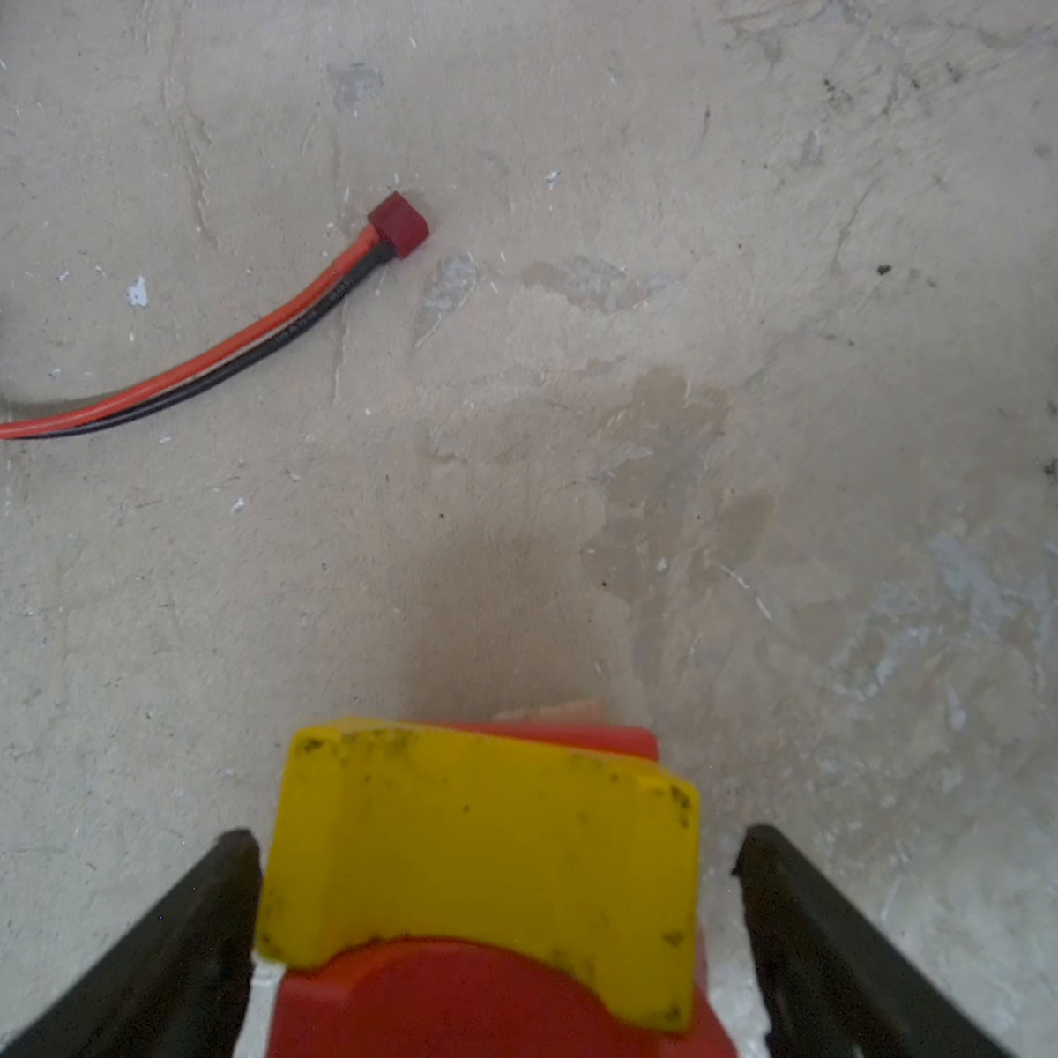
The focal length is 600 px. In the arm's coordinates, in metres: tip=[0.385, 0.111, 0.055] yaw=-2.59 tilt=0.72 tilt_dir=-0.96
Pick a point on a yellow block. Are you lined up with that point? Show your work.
Yellow block: pixel (524, 846)
Where the gripper would land if it went straight down: (488, 866)
Gap right in the picture ≈ 0.005 m
Gap up in the picture ≈ 0.005 m
Picture right, in the arm's axes = (cos(yaw), sin(yaw)) = (cos(-2.59), sin(-2.59)) = (-0.852, -0.524)
Picture up, in the arm's axes = (-sin(yaw), cos(yaw)) = (0.524, -0.852)
Move = gap right × picture right + gap up × picture up = 0.005 × (-0.852, -0.524) + 0.005 × (0.524, -0.852) = (-0.002, -0.007) m
Target = tip + move = (0.385, 0.111) + (-0.002, -0.007) = (0.383, 0.104) m
Length of the move = √((-0.002)² + (-0.007)²) = 0.007 m
Lined up (within 0.02 m)? 0.007 < 0.02, so yes
